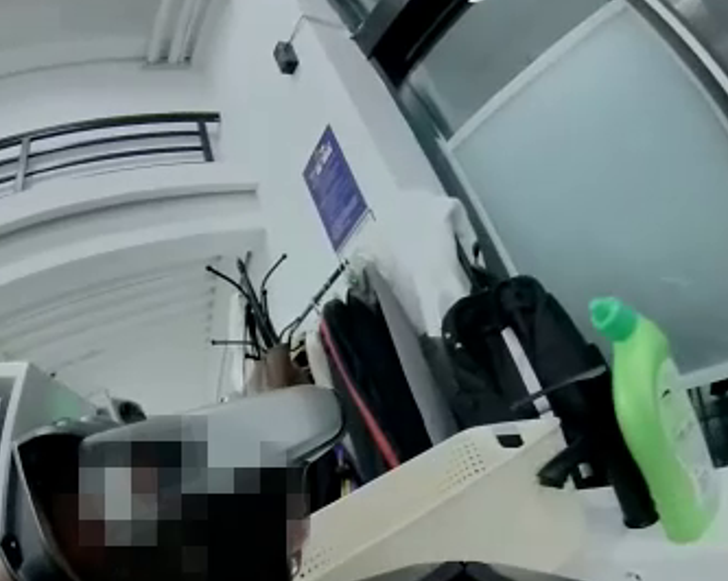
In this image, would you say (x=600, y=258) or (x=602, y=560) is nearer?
(x=602, y=560)

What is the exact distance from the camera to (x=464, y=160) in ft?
4.44

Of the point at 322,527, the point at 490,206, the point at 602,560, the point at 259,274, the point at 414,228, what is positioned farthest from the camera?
the point at 259,274

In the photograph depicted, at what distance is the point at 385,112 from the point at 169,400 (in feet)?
13.29

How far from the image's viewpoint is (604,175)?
0.91m

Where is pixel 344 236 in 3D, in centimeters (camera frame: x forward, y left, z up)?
(143.1, 8.2, 21.8)

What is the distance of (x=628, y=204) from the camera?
848mm

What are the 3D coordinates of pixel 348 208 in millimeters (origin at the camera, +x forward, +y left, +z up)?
(1380, 64, 322)

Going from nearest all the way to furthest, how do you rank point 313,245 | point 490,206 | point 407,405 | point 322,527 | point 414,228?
point 322,527 < point 407,405 < point 414,228 < point 490,206 < point 313,245

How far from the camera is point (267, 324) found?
3.795 feet

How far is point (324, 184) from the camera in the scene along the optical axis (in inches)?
59.30

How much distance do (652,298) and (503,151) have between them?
760 millimetres

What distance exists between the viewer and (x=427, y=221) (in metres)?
0.87

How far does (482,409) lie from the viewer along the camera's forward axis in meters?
0.54

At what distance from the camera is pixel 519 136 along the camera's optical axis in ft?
3.75

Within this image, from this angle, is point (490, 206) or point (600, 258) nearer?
point (600, 258)

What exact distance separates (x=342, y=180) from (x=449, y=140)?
47.8 centimetres

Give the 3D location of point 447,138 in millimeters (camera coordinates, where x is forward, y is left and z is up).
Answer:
(1450, -328, 679)

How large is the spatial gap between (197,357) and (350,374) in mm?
3408

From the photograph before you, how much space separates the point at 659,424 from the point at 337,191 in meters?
1.39

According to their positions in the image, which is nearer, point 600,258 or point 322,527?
point 322,527

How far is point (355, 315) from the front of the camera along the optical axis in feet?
3.14

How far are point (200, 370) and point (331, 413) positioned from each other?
443.9 cm
